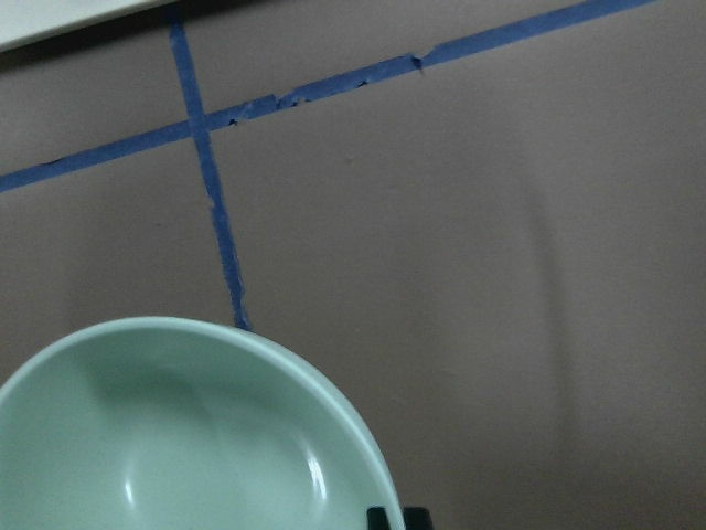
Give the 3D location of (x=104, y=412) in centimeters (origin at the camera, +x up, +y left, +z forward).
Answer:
(-5.5, 9.2, 18.7)

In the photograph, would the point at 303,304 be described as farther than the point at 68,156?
No

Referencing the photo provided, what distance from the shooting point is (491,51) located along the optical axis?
0.264 meters

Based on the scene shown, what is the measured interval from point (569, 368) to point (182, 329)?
19.1cm

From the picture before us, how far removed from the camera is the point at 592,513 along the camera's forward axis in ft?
0.849

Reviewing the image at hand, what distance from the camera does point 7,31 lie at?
0.294 metres

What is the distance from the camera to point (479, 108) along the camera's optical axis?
10.46 inches

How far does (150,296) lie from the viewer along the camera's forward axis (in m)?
0.296

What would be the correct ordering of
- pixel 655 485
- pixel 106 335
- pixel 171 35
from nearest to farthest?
pixel 106 335
pixel 655 485
pixel 171 35

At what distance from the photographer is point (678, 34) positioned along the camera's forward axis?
0.250m

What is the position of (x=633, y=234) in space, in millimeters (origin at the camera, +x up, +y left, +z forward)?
(14, -140, 255)

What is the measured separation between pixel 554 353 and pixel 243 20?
24.7 cm

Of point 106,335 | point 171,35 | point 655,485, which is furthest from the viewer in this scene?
point 171,35

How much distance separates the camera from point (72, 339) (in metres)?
0.173

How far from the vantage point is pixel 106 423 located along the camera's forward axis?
189 millimetres

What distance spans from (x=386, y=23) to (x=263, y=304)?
16.6 centimetres

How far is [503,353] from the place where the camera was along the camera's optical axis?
0.265 metres

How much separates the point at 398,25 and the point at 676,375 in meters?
0.228

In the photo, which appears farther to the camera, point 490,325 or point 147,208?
point 147,208

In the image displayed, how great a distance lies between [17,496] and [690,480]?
0.969 ft

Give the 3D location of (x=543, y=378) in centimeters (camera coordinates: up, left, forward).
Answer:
(-5.9, -9.7, 26.2)

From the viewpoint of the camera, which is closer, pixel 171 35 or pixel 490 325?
pixel 490 325

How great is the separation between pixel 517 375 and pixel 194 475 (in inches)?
6.42
